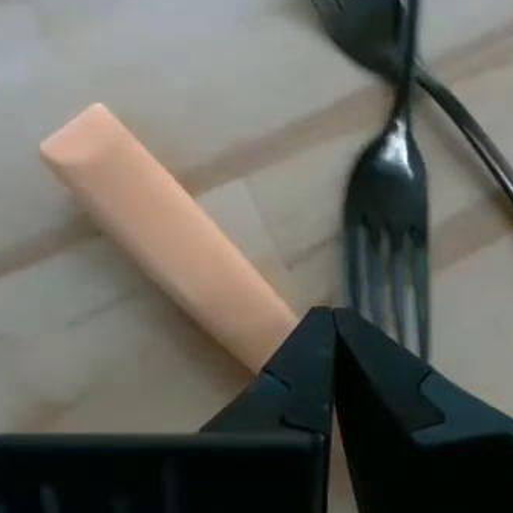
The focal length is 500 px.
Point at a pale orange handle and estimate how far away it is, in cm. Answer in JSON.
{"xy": [172, 235], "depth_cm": 10.2}
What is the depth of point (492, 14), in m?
0.136
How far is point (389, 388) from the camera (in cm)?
6.9
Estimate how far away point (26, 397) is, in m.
0.102
